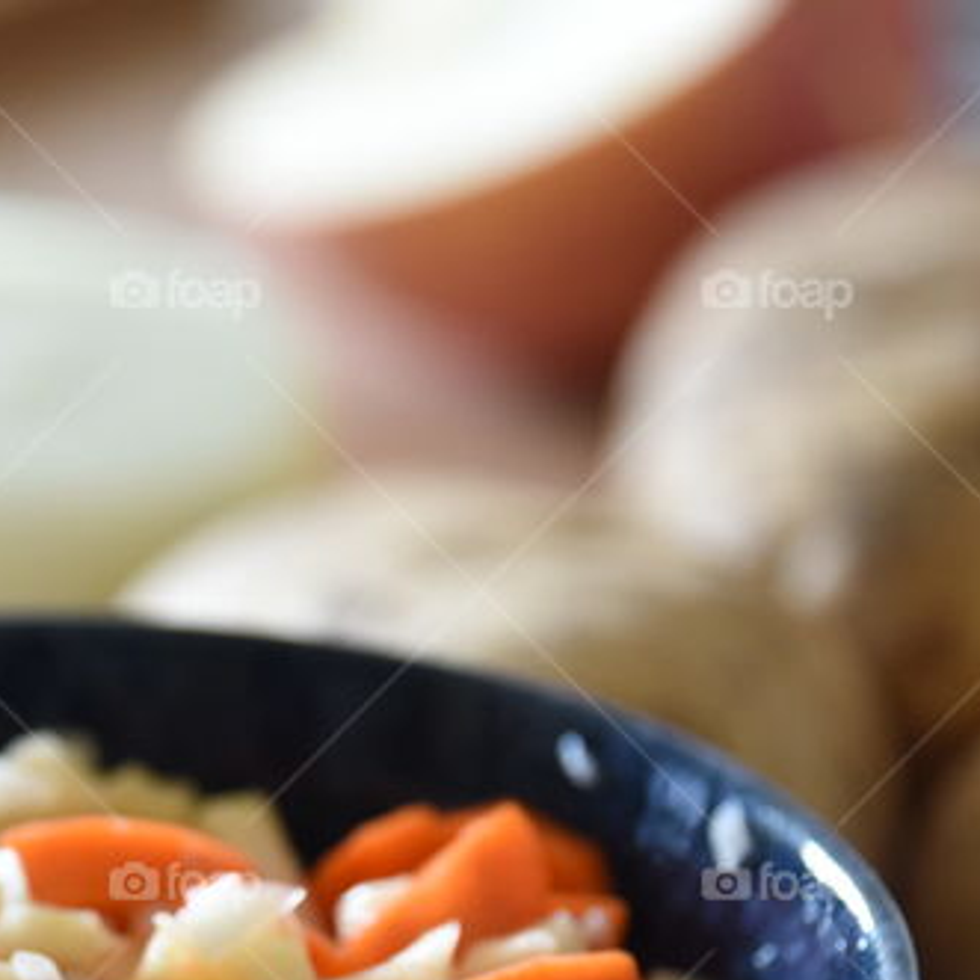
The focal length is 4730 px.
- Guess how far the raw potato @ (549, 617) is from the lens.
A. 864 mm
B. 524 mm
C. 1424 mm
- B
